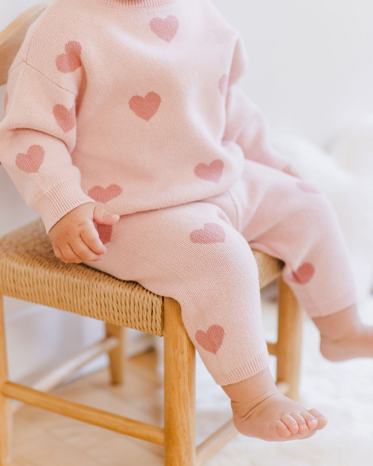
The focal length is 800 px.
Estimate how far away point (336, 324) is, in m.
1.18
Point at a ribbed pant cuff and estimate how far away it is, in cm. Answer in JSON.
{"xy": [243, 370], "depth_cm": 99.1}
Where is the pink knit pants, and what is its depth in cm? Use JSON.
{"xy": [230, 266], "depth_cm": 100.0}
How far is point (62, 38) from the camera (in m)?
1.03
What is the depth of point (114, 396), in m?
1.43
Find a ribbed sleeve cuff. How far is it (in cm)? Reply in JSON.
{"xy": [60, 202], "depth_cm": 100.2}
